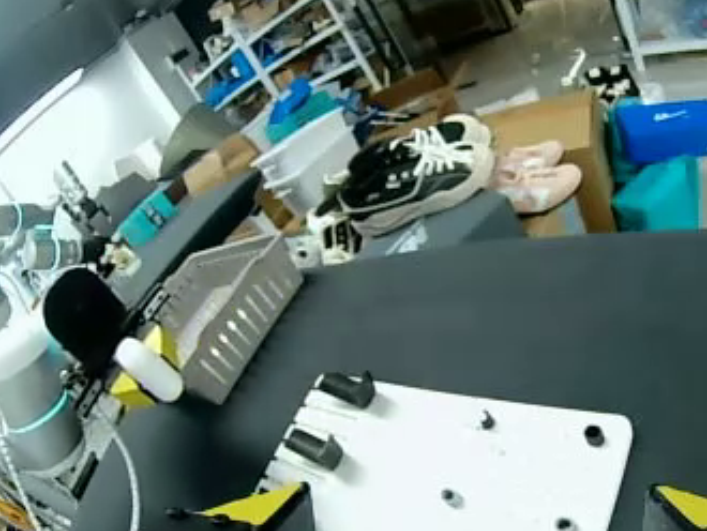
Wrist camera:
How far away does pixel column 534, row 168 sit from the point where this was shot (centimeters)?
91.9
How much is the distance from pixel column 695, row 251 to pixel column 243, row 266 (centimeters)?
64.5
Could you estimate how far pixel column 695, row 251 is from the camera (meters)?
0.292
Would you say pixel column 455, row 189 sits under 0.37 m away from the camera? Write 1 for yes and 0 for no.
0
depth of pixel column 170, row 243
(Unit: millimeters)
1613
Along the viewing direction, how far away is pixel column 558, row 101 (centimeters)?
124.1
